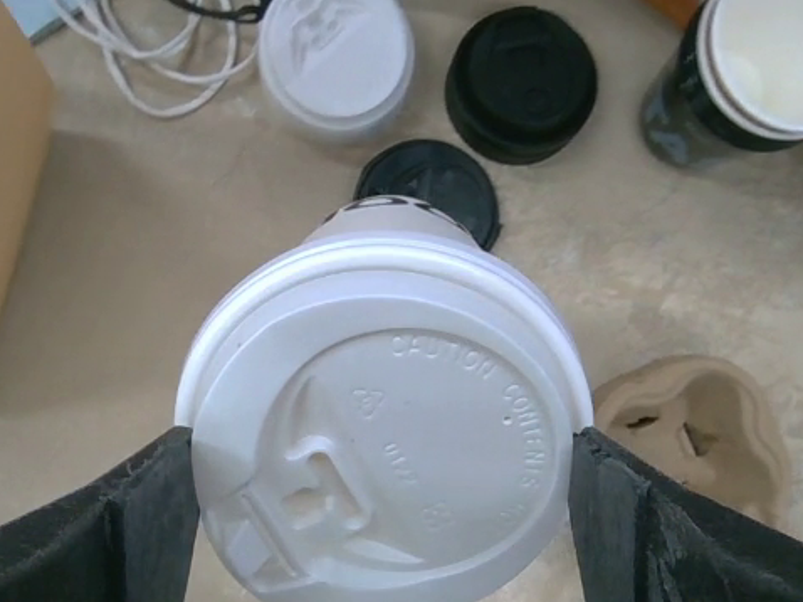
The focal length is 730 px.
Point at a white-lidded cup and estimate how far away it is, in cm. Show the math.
Position in the image: (387, 402)
Opposite edges: (215, 548), (550, 303)
Apparent size = √((550 - 215)² + (548 - 303)²) = 415 px
Real size ≈ 8.4 cm
Distance = focal length · real size / apparent size = 730 · 8.4 / 415 = 14.8 cm
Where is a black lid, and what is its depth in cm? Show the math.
Position in the image: (519, 86)
Opposite edges: (465, 139), (573, 31)
Apparent size = √((573 - 465)² + (139 - 31)²) = 153 px
Real size ≈ 8.6 cm
Distance = focal length · real size / apparent size = 730 · 8.6 / 153 = 41.0 cm
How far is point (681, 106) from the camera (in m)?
0.382
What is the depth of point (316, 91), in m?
0.411
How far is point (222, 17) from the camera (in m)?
0.414
